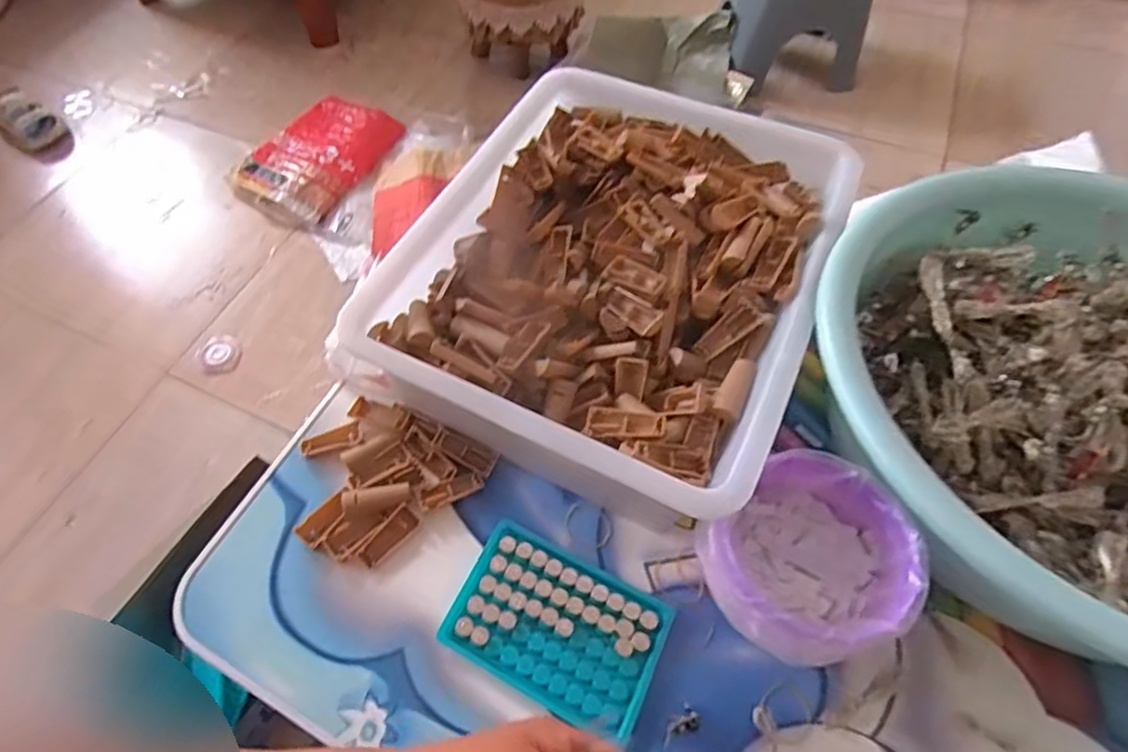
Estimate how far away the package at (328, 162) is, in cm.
148.7
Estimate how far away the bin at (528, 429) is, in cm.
53.3
